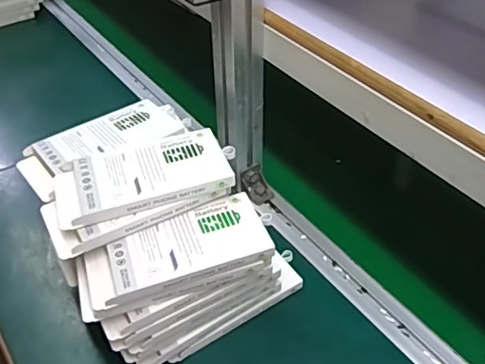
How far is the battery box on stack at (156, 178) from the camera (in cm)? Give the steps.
Endpoints: (56, 199), (225, 156)
Actual span ≈ 16.2 cm
Span in pixels = √((225 - 56)² + (199 - 156)²) = 174 px
Focal length ≈ 510 px
Distance from the camera = focal length × actual span / span in pixels = 510 × 16.2 / 174 = 47.5 cm
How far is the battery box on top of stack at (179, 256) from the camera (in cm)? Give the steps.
Endpoints: (89, 286), (262, 221)
Actual span ≈ 16.1 cm
Span in pixels = √((262 - 89)² + (286 - 221)²) = 185 px
Distance from the camera = focal length × actual span / span in pixels = 510 × 16.1 / 185 = 44.4 cm
